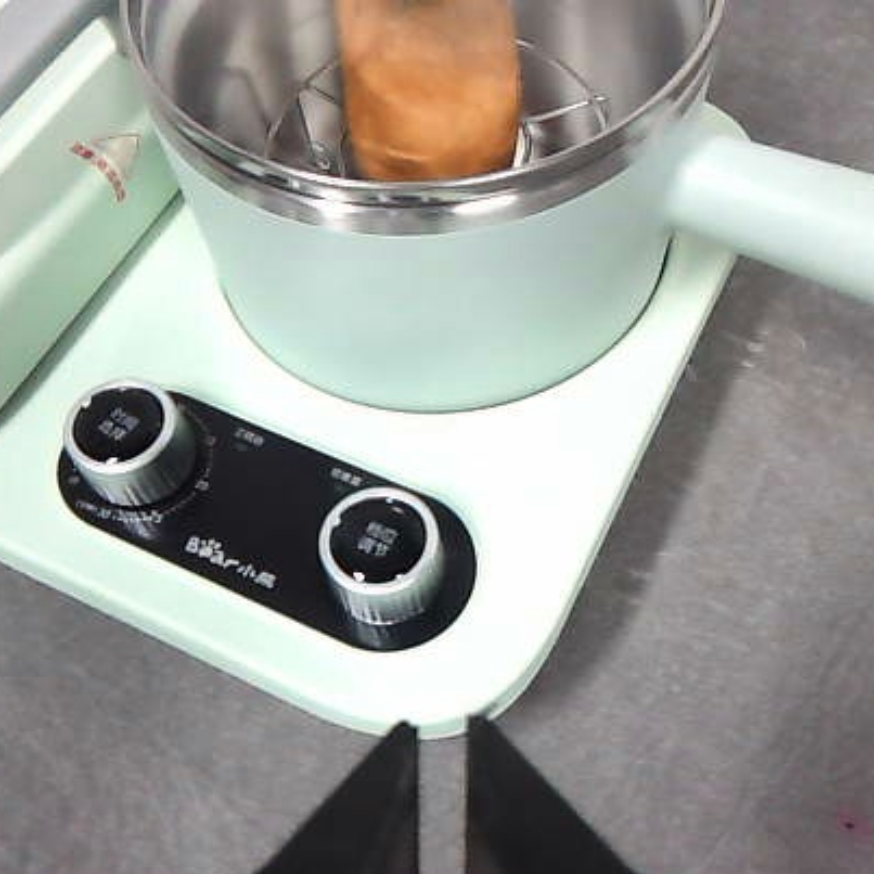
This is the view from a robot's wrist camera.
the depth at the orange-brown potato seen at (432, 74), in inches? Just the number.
10.1

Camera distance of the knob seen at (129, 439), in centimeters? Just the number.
28.2

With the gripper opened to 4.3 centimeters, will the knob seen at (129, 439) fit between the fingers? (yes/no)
Yes

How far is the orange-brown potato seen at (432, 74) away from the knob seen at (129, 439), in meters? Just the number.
0.130

